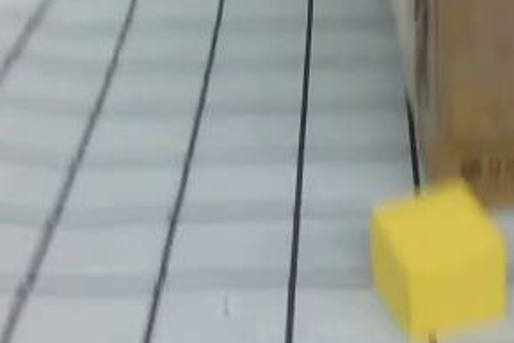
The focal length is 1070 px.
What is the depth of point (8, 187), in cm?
46.0
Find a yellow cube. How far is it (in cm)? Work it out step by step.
Location: (438, 253)
Edges: (419, 196), (458, 327)
Span in pixels = √((458 − 419)² + (327 − 196)²) = 137 px
Physical span ≈ 4.6 cm
Depth = focal length × physical span ÷ span in pixels = 1070 × 4.6 ÷ 137 = 35.9 cm
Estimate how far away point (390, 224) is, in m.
0.369
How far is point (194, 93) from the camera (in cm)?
52.4
